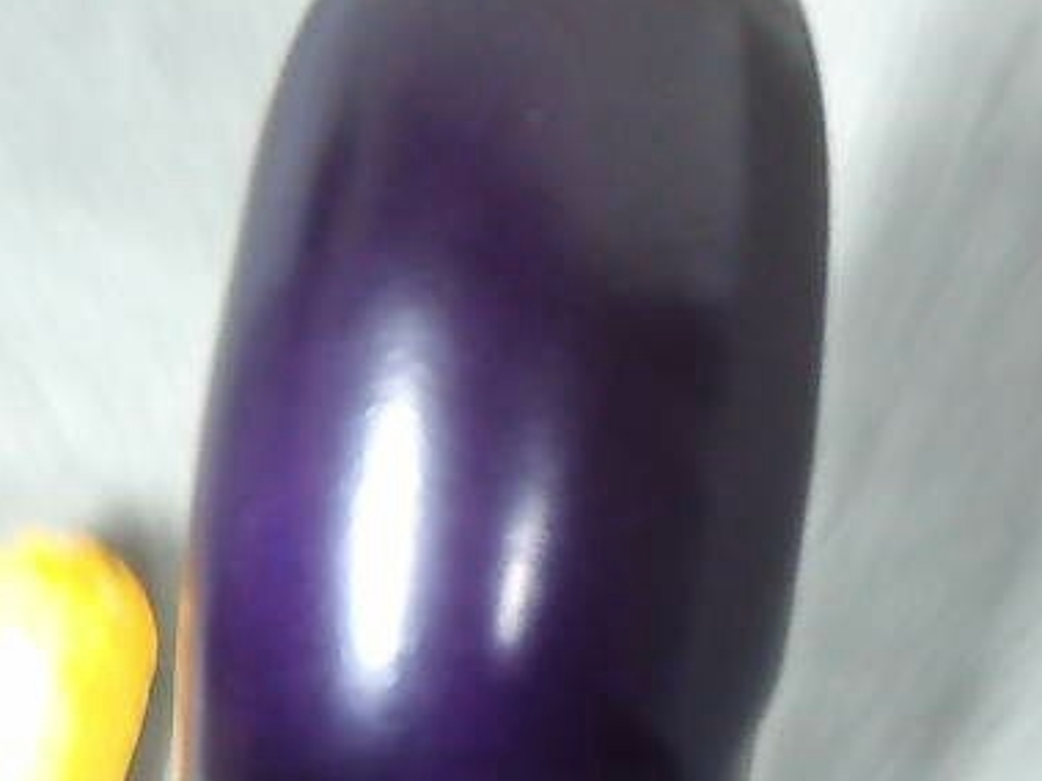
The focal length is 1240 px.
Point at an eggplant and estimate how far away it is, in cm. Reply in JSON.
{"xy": [501, 518], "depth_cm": 7.7}
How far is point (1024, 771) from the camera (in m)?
0.226
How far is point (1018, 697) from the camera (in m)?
0.227
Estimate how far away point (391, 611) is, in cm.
7.8
